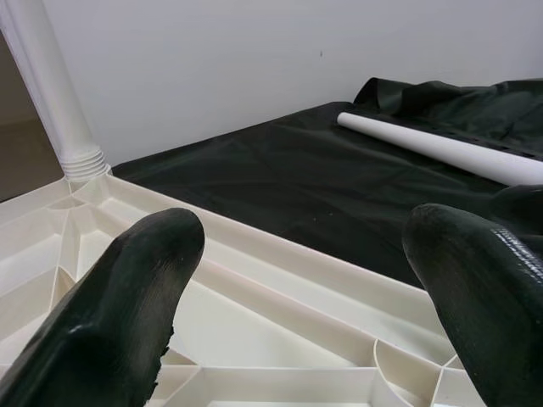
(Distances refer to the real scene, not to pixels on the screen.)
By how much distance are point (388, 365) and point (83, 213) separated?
315 mm

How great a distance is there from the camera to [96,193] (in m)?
0.362

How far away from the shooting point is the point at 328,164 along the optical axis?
489 mm

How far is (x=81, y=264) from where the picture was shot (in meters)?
0.294

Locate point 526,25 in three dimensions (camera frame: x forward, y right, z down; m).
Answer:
(0.856, 0.633, -0.461)

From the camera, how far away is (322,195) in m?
0.402

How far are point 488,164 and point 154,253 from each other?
0.454 m

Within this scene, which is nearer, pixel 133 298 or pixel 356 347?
pixel 133 298

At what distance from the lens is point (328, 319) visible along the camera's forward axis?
211 mm

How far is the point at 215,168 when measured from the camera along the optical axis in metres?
0.486

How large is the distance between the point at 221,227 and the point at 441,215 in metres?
0.220

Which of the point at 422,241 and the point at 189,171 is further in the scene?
the point at 189,171

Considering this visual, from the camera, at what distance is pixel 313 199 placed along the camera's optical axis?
1.296ft

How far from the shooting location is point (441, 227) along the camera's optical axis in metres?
0.083

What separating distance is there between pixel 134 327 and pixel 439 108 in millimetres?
705

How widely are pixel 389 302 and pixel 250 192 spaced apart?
0.240m

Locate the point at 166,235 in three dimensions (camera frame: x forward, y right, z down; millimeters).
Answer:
(80, -26, 7)

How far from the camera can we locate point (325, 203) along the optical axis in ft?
1.272

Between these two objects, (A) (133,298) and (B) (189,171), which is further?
(B) (189,171)

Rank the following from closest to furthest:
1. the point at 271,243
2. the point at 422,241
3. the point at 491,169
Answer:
the point at 422,241 → the point at 271,243 → the point at 491,169

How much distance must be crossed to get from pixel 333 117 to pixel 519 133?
0.321 metres

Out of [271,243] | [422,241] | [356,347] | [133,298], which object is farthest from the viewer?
[271,243]

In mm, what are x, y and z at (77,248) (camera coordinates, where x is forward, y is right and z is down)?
(310, -182, 38)
